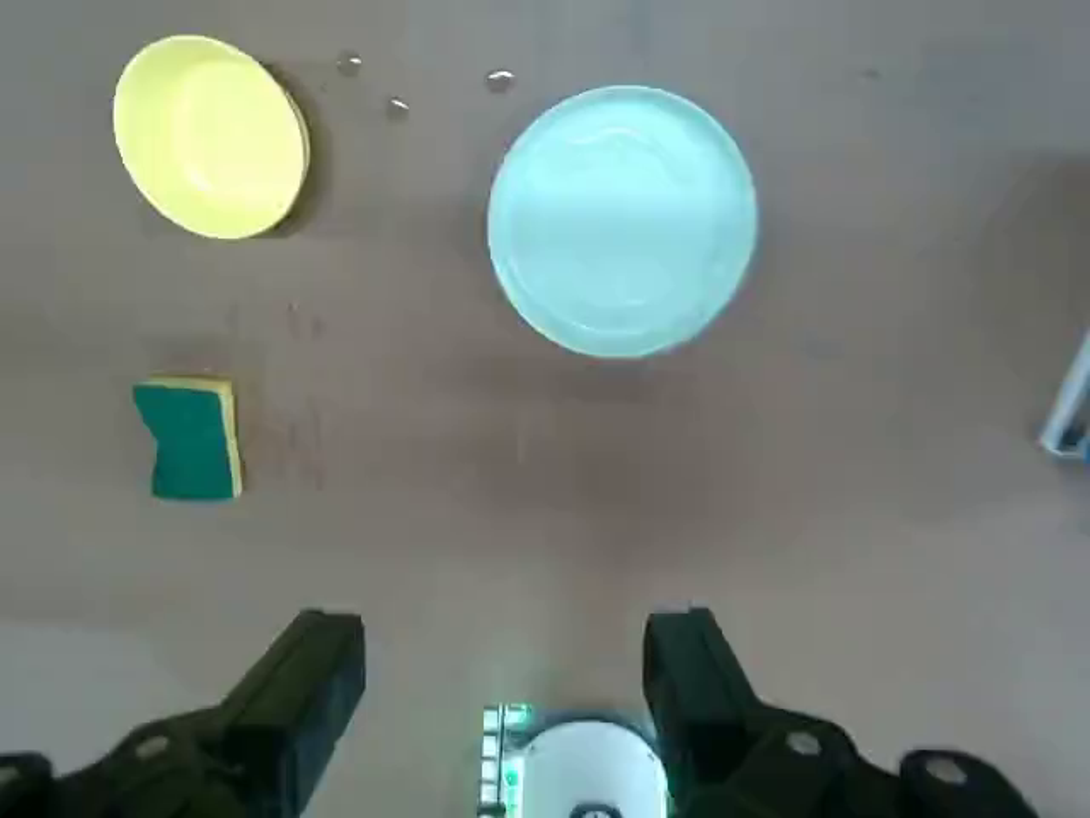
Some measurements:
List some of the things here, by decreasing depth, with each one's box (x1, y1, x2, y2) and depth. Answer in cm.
white round device: [521, 721, 668, 818]; 68.8 cm
green yellow sponge: [133, 377, 242, 501]; 51.8 cm
light blue plastic object: [487, 87, 758, 358]; 46.8 cm
yellow bowl: [112, 36, 308, 239]; 44.6 cm

